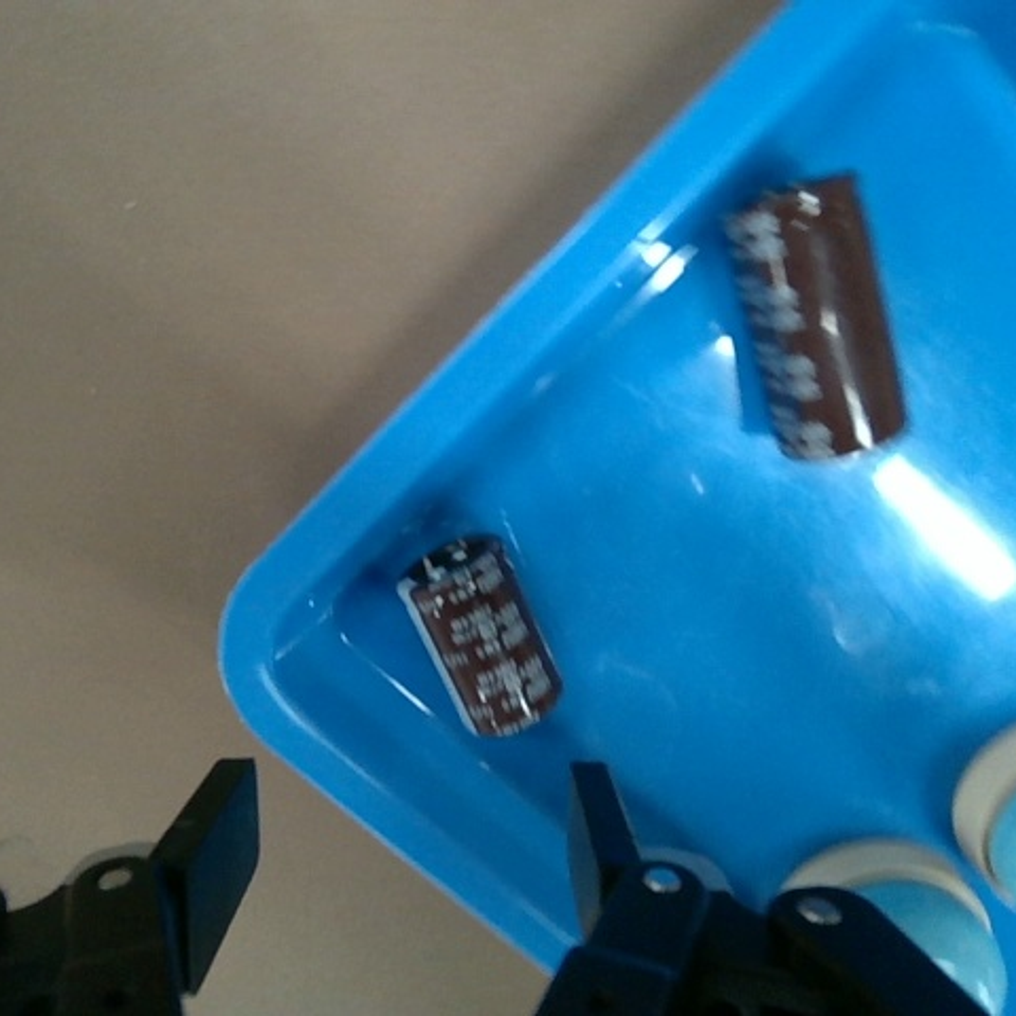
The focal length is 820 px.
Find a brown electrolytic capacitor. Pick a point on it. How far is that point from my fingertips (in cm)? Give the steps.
Where the fingertips would meet: pixel (410, 827), depth ≈ 16.4 cm
Brown electrolytic capacitor: pixel (801, 242), depth ≈ 17.5 cm
Ahead = object depth - fingertip depth = 17.5 - 16.4 = 1.1 cm
Right of the fingertips ≈ 8.3 cm
Down from the fingertips ≈ -12.1 cm
Straight-line distance = √(ahead² + right² + down²) = √(1.1² + 8.3² + (-12.1)²) = 14.7 cm
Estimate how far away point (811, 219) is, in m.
0.174
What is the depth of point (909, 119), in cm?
18.9
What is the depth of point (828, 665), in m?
0.234
